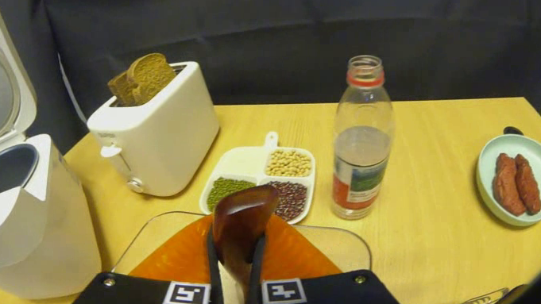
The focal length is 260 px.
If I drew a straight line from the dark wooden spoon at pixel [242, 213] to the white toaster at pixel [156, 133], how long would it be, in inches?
roughly 10.3 in
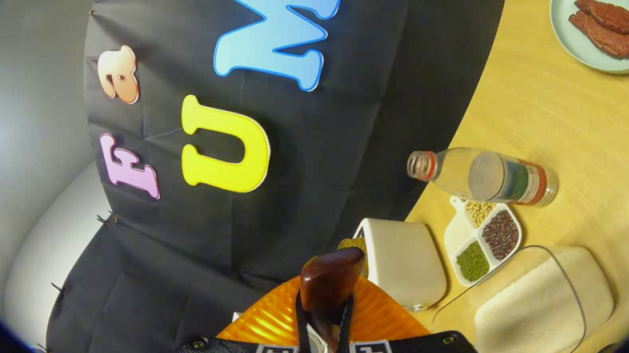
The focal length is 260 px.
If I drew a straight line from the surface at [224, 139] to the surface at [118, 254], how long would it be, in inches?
roughly 35.8 in
